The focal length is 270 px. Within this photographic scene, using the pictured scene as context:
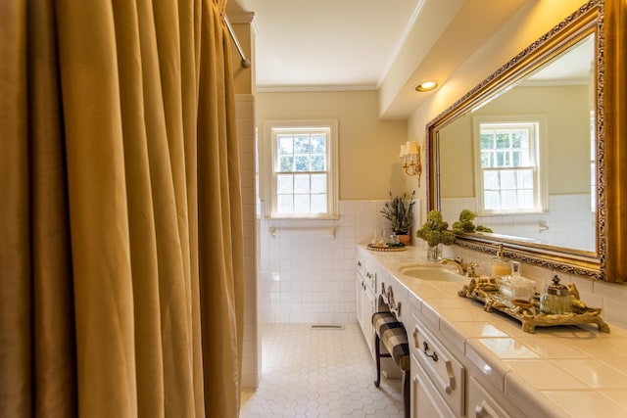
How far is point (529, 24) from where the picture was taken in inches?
48.9

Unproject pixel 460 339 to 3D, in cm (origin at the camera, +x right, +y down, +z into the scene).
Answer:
(44, 39, 82)

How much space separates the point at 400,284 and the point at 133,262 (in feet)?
4.05

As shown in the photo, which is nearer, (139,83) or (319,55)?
(139,83)

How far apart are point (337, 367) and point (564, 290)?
179cm

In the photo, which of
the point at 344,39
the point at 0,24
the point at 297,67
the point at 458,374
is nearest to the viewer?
the point at 0,24

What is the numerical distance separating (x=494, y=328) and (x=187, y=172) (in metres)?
1.03

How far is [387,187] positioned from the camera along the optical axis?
3053 mm

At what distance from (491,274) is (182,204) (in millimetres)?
1609

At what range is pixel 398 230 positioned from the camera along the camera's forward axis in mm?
2863

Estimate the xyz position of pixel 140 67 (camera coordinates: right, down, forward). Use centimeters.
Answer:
(-35, -28, 54)

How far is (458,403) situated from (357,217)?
88.7 inches

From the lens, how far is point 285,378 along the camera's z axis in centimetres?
207

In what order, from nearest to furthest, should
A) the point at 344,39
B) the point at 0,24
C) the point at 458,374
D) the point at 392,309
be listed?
the point at 0,24 → the point at 458,374 → the point at 392,309 → the point at 344,39

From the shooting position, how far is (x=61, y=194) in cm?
45

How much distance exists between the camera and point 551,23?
1.13 metres

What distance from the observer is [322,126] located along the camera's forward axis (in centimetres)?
305

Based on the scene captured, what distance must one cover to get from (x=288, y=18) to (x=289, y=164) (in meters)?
1.48

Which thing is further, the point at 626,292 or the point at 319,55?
the point at 319,55

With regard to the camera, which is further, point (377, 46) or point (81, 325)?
point (377, 46)

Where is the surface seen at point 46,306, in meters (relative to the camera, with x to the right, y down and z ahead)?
(-0.42, 0.15, 0.42)

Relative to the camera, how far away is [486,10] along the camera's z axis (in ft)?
4.30

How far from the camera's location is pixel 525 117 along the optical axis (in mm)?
1285
